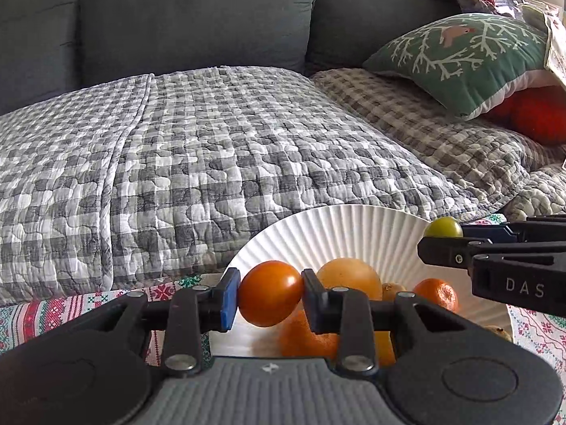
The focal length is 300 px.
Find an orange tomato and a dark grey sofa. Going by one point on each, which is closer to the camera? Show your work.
Orange tomato: pixel (270, 294), depth ≈ 12.9 cm
Dark grey sofa: pixel (198, 7), depth ≈ 53.5 cm
Comparison: 12.9 < 53.5
Answer: orange tomato
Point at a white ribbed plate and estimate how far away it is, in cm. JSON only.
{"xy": [343, 230], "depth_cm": 24.1}
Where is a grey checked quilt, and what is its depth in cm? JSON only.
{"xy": [198, 156], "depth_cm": 27.9}
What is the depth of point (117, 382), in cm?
4.9
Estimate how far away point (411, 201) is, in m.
0.265
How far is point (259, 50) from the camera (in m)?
0.605
